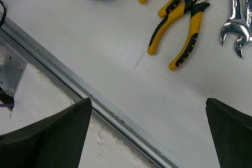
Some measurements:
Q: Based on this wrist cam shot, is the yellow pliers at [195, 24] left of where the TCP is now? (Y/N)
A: N
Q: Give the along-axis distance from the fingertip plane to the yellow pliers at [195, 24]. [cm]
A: 12.3 cm
